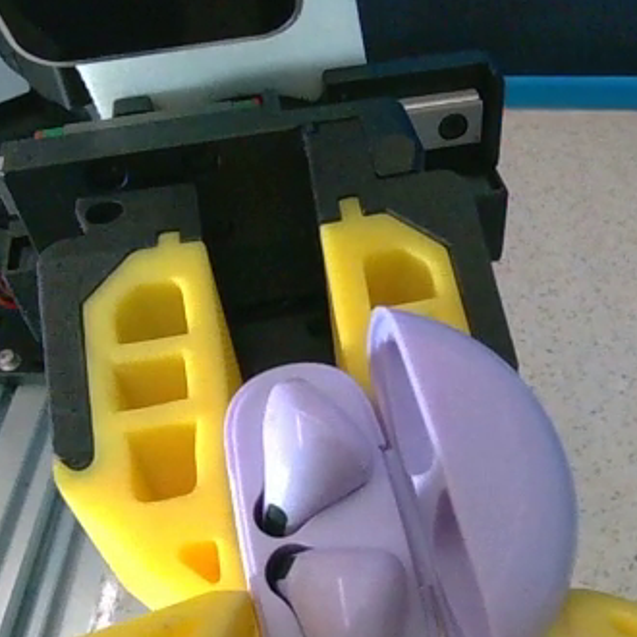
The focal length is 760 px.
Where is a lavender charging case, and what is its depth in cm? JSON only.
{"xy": [470, 493], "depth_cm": 8.1}
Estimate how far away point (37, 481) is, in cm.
42.3
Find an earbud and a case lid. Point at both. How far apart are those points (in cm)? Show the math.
Earbud: pixel (319, 456), depth ≈ 9.1 cm
Case lid: pixel (470, 431), depth ≈ 8.4 cm
Gap across the image ≈ 1.8 cm
Depth gap = 9.1 - 8.4 = 0.7 cm
Total distance = √(gap across the image² + depth gap²) = √(1.8² + 0.7²) = 1.9 cm
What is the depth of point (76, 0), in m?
0.102
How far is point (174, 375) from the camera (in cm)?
11.3
